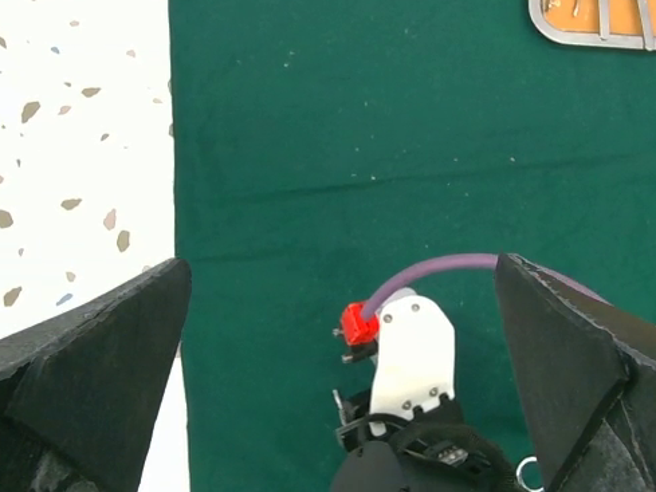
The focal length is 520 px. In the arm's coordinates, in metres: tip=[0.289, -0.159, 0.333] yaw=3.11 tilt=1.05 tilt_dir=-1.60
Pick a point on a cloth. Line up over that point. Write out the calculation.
Cloth: pixel (380, 118)
Going straight down, the gripper lands at: (357, 279)
Error right in the image ≈ 0.020 m
Error up in the image ≈ 0.146 m
Image right, in the arm's axes = (cos(yaw), sin(yaw)) = (cos(3.11), sin(3.11)) = (-1.000, 0.032)
Image up, in the arm's axes = (-sin(yaw), cos(yaw)) = (-0.032, -1.000)
Move = error right · image right + error up · image up = 0.020 · (-1.000, 0.032) + 0.146 · (-0.032, -1.000) = (-0.025, -0.145) m
Goal = tip + move = (0.289, -0.159) + (-0.025, -0.145) = (0.264, -0.304) m
Distance to move = √((-0.025)² + (-0.145)²) = 0.147 m
Already lined up (within 0.02 m)? 0.147 ≥ 0.02, so no
